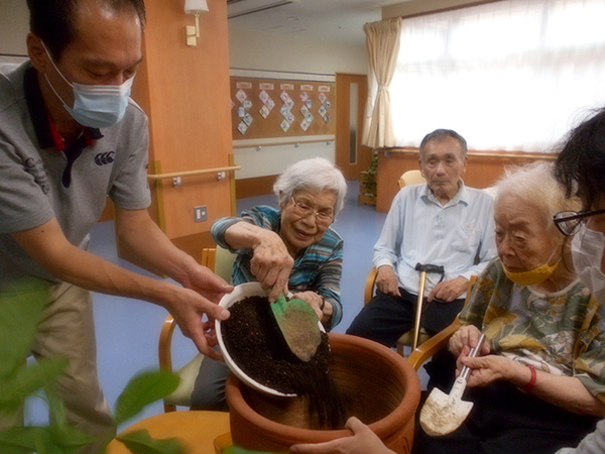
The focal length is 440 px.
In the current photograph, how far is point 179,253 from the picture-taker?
1.25 metres

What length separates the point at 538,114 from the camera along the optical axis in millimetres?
4535

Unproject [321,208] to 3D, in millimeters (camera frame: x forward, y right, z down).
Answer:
(1478, 62, -62)

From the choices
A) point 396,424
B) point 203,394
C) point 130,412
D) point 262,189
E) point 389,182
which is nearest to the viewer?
point 130,412

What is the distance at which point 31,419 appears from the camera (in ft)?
1.01

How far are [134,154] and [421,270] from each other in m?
1.38

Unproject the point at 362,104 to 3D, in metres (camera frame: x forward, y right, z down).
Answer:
(8.98, 1.21, -2.48)

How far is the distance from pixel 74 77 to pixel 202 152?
2.81m

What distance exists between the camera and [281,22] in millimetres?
6500

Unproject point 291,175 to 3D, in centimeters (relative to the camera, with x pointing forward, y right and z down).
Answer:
(153, -4, -18)

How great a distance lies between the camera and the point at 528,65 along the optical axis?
452cm

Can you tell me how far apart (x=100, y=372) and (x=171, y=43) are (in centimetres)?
243

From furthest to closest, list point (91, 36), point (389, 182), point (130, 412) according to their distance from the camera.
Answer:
point (389, 182), point (91, 36), point (130, 412)

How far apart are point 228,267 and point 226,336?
709 millimetres

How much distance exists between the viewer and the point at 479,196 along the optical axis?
2164 millimetres

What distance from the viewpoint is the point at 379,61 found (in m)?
5.55

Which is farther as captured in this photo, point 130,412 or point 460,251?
point 460,251

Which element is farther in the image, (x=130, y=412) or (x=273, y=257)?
(x=273, y=257)

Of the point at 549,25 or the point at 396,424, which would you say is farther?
the point at 549,25

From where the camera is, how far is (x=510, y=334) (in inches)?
49.2

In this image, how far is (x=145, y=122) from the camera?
1.35m

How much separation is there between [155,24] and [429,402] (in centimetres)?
324

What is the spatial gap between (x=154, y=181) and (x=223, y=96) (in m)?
0.95
